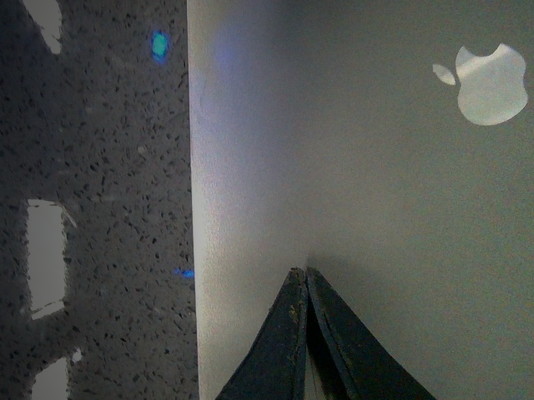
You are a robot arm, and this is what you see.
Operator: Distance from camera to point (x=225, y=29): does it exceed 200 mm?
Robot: no
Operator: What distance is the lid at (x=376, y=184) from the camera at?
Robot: about 108 mm
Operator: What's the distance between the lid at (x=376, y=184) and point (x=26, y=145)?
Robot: about 125 mm
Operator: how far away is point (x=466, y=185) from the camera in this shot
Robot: about 110 mm
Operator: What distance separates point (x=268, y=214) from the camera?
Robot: about 109 mm
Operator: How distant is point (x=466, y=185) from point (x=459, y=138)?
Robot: about 16 mm
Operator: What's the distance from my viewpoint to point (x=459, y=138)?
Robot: about 111 mm
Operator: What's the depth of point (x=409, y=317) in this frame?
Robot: about 107 mm
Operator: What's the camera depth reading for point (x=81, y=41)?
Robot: about 123 mm
